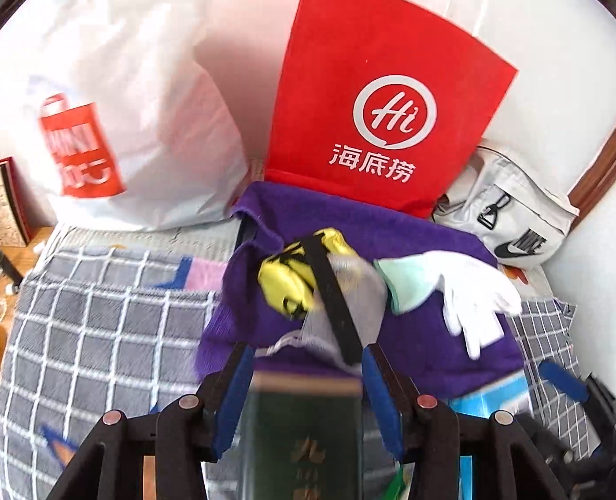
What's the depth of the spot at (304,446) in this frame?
128 mm

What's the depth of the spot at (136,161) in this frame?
167 mm

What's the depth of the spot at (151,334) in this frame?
200 mm

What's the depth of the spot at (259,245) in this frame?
249 mm

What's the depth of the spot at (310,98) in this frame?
227 mm

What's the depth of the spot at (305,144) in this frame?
269 mm

